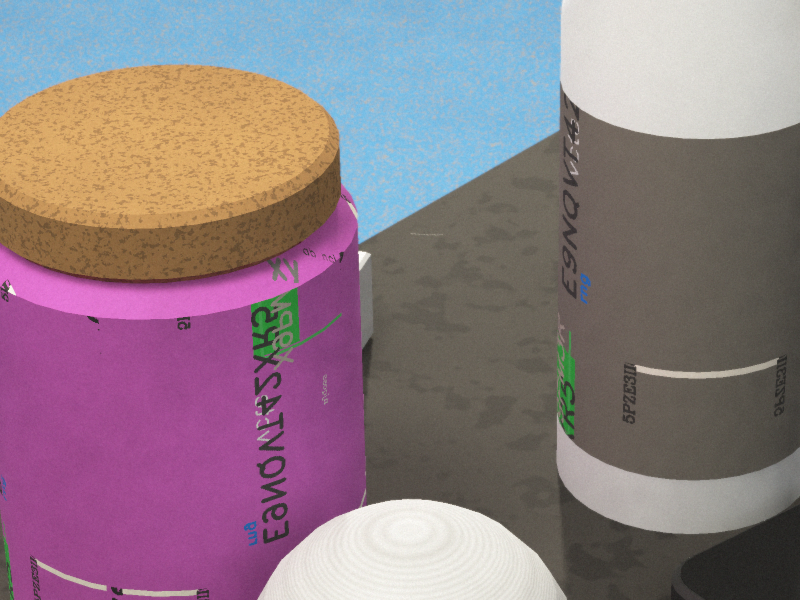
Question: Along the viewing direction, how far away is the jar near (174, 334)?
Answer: 0.505 m.

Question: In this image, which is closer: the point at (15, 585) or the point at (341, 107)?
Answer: The point at (15, 585).

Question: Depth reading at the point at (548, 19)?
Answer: 2.450 m.

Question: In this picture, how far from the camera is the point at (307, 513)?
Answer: 0.539 m.

